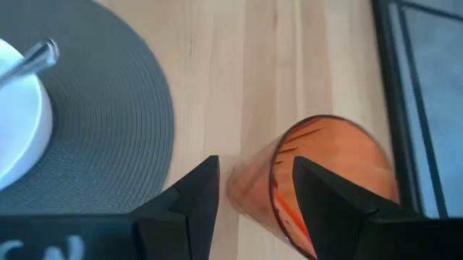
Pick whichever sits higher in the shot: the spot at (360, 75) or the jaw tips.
the spot at (360, 75)

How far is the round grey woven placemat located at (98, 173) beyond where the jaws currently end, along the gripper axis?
about 14.8 cm

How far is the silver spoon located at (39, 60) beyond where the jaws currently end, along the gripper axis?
about 15.8 cm

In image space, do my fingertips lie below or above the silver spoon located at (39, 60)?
below

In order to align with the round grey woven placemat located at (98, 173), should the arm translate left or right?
left

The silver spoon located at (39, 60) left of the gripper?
yes

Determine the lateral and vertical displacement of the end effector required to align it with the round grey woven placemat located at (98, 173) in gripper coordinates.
left by 16.9 cm / down by 9.5 cm

